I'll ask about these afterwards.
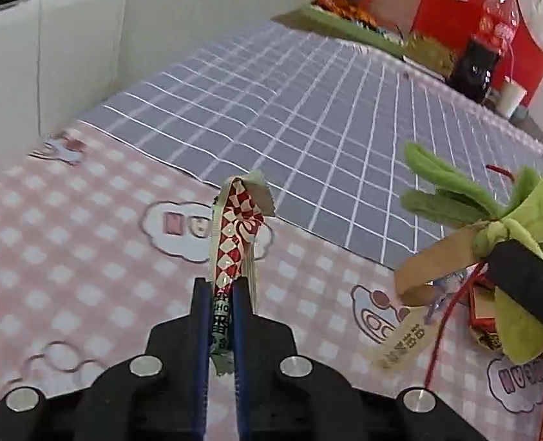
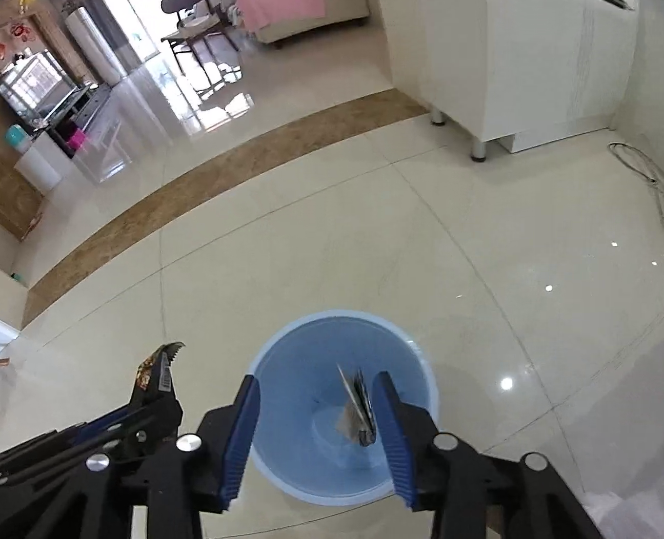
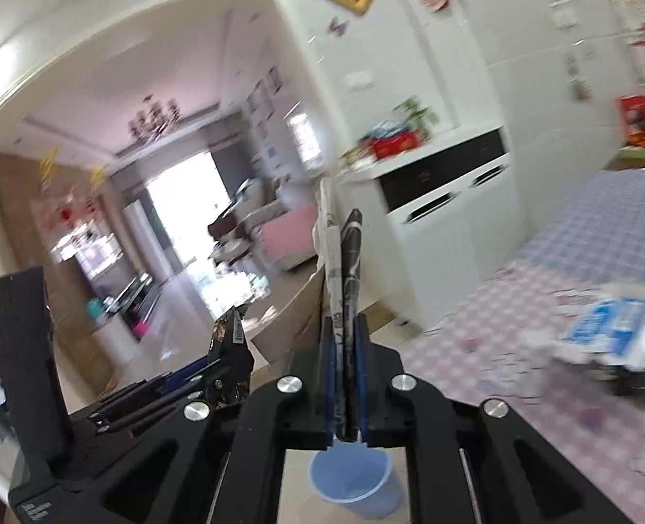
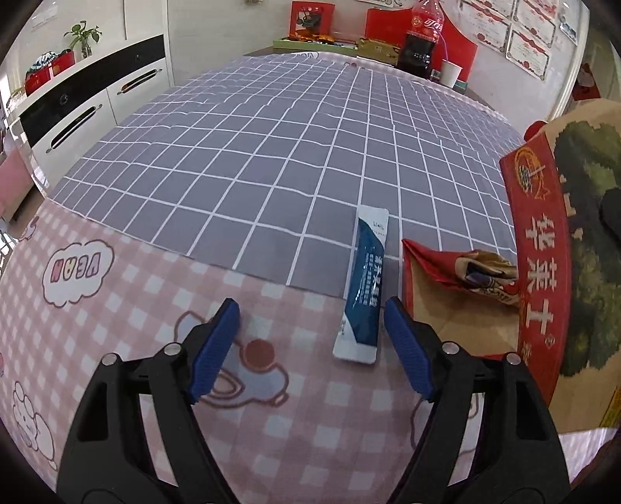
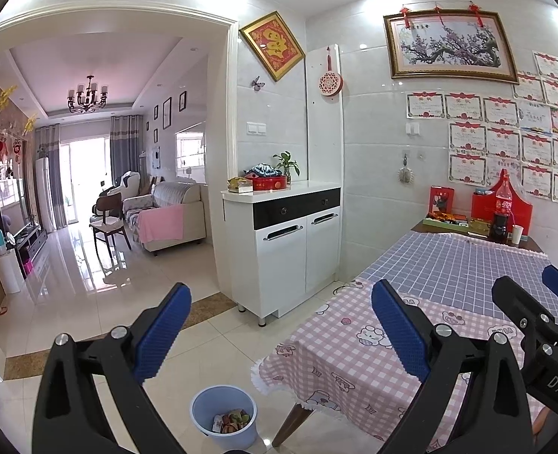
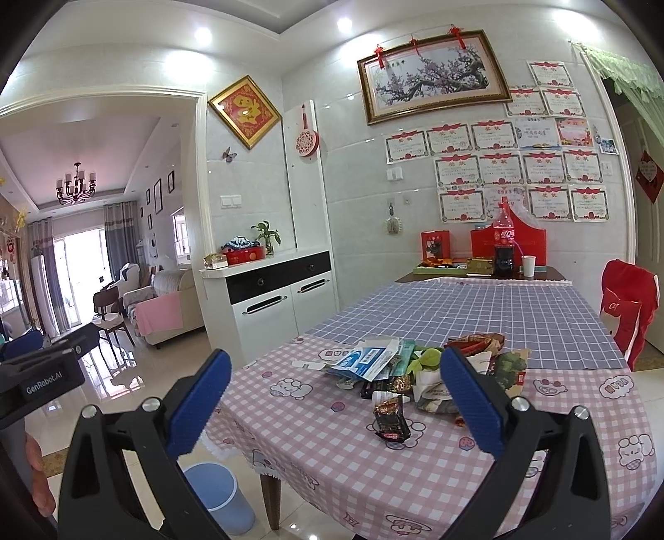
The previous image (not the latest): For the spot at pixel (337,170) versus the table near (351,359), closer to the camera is the table near (351,359).
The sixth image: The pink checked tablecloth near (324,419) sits 0.35 m from the camera.
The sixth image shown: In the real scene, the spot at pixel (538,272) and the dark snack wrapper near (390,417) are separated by 1.10 m, point to point.
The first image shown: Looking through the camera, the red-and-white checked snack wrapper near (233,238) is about 0.13 m away.
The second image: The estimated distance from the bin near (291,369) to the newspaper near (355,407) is 0.15 m.
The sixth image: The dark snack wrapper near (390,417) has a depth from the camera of 0.31 m.
